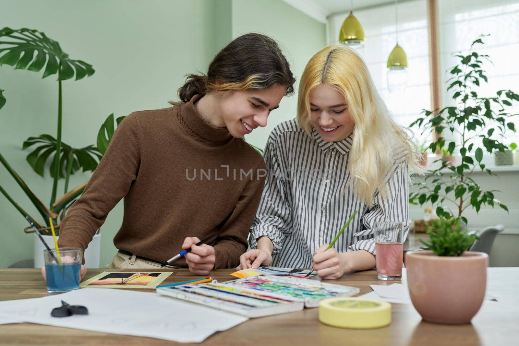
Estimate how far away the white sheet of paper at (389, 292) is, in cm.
102.7
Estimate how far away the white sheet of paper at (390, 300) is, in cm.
96.6
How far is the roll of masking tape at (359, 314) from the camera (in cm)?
76.6
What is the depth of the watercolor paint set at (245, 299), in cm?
93.3
